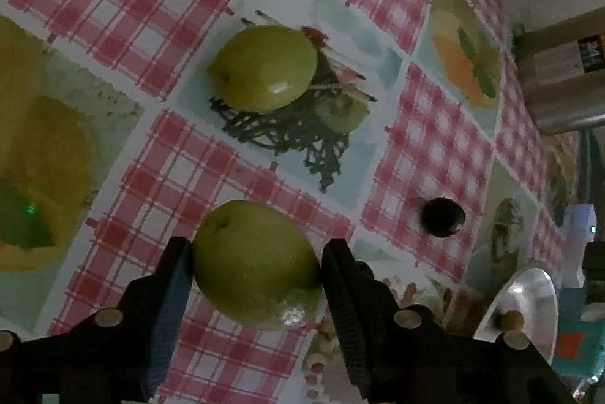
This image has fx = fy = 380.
Please work out how wide the green round fruit is. (Unit: centimetres) Number only. 3.8
Checking: how far is the green round fruit from my camera right now, in centimetres? Number only. 10.4
